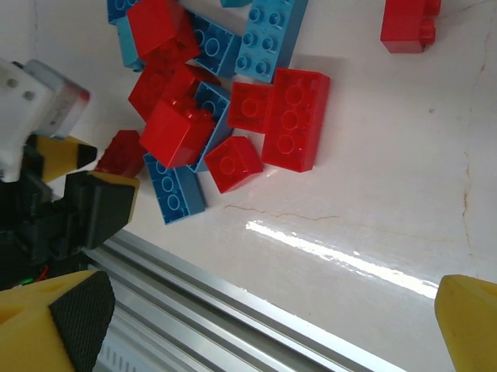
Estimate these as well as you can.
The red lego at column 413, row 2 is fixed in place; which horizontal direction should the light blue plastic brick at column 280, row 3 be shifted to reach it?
right
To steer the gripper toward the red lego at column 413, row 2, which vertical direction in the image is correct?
up
